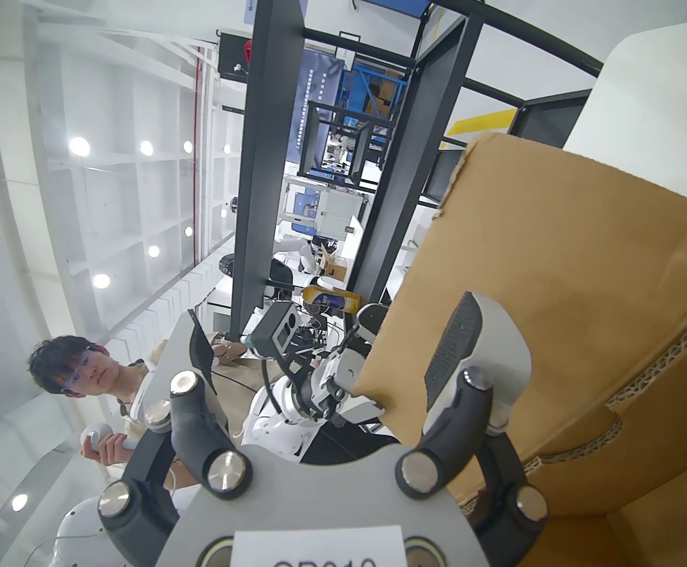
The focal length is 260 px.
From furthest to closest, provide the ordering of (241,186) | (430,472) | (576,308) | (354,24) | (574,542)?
(354,24) > (241,186) > (574,542) > (576,308) > (430,472)

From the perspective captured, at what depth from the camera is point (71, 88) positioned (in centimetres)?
282.5

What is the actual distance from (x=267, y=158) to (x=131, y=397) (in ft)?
2.890

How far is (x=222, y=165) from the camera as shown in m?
5.096

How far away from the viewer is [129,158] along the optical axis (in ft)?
12.386

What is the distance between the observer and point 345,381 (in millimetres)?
271

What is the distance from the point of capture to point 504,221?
12.0cm

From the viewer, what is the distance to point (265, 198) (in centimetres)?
60.6

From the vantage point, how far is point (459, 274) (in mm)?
141

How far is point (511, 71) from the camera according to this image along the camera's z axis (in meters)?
1.374

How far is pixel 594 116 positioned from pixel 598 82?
50 mm

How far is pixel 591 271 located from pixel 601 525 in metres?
0.240

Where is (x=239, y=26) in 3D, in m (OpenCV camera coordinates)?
(-1.196, -2.970, 2.822)

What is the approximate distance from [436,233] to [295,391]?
0.267 meters

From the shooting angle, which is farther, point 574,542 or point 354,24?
point 354,24

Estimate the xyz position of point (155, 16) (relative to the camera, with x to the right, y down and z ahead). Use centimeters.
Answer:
(-221.3, -312.0, 272.6)

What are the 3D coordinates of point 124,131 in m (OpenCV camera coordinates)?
(-3.272, -2.218, 3.663)

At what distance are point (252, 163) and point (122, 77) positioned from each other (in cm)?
492.3

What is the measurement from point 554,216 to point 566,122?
2.465 ft

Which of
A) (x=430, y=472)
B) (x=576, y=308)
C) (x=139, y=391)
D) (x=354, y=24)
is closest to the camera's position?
(x=430, y=472)

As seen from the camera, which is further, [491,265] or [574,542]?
[574,542]

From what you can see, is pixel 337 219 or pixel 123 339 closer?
pixel 337 219

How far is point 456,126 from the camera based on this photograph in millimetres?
1824
